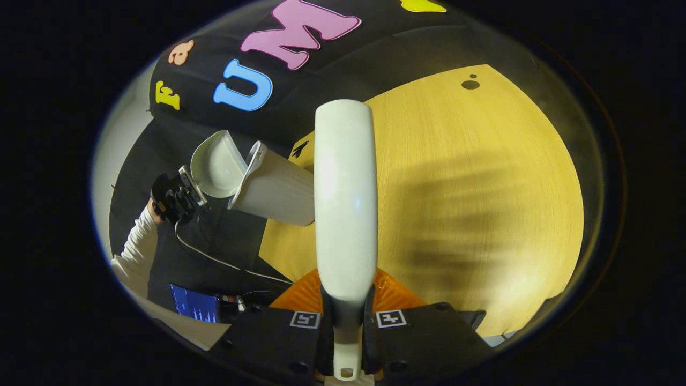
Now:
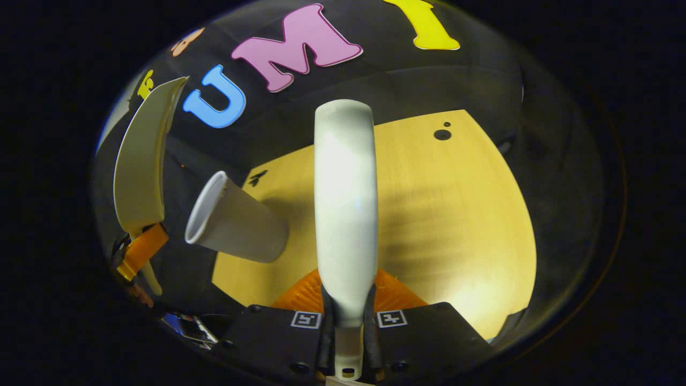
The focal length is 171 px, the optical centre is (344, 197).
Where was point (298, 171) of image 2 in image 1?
hidden
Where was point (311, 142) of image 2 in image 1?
hidden
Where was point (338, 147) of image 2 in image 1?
moved
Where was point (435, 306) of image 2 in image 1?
on the gripper
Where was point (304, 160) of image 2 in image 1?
hidden
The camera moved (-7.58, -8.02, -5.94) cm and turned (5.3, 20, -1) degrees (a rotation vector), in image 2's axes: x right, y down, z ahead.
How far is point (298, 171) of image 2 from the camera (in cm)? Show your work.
In image 1: hidden, so can't triangulate
Depth ≈ 63.3 cm
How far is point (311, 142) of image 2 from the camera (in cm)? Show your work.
In image 1: hidden, so can't triangulate
Depth ≈ 70.4 cm
